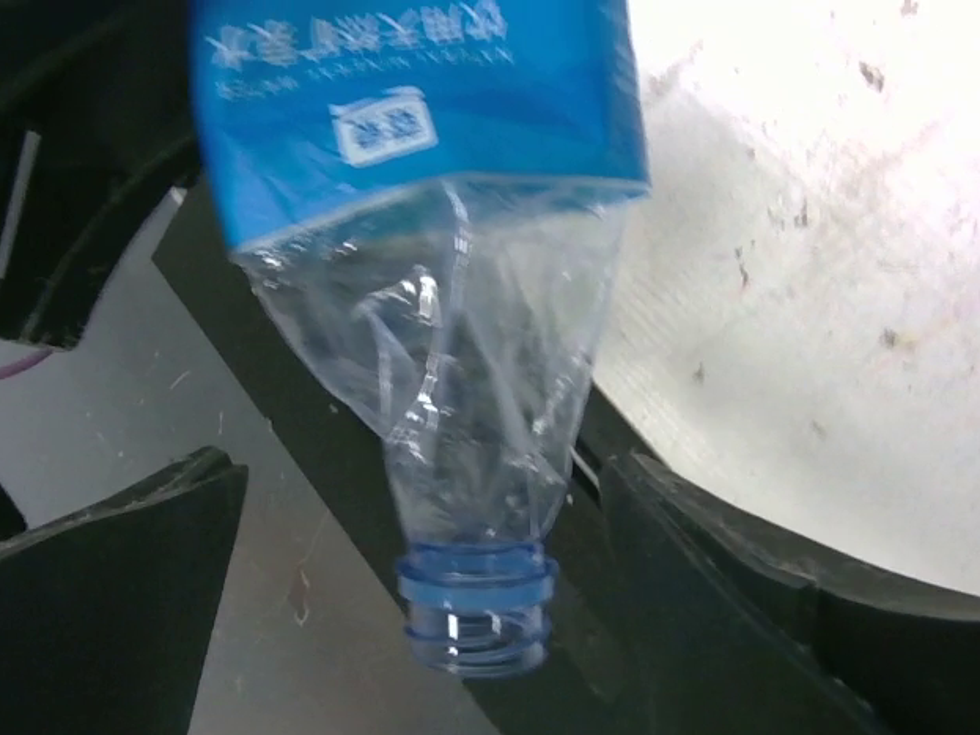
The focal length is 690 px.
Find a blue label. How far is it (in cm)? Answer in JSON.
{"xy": [367, 95], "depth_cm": 11.1}
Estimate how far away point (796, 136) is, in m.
0.26
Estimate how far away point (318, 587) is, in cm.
41.4
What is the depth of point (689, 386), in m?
0.29
